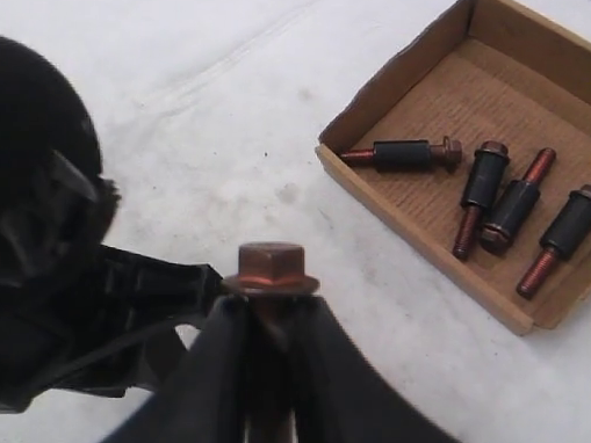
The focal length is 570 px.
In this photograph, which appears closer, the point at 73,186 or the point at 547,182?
the point at 73,186

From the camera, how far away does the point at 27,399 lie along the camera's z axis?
0.219m

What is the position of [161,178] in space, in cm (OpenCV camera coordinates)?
(-9.3, -3.0, 39.2)

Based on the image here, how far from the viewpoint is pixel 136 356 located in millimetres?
232

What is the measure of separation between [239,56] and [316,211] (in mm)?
137

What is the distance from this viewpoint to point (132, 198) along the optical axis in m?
0.390

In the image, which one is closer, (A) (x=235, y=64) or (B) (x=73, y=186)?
(B) (x=73, y=186)

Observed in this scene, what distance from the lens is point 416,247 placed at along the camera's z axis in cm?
34.1

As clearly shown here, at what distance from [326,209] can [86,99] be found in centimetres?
20.6

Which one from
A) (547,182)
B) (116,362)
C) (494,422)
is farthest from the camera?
(547,182)

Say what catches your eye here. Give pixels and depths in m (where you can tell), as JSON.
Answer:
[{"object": "box", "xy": [401, 200]}, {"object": "copper bolt", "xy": [268, 270], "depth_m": 0.110}]

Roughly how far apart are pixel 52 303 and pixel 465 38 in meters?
0.311

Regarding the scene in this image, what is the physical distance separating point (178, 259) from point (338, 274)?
10.5 centimetres

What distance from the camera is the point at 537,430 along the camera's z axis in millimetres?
311

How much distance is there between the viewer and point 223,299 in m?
0.114

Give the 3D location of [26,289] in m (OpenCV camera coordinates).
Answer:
(-0.082, 0.021, 0.173)

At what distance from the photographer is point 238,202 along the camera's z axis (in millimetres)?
377

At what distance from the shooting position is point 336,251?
35.7 centimetres
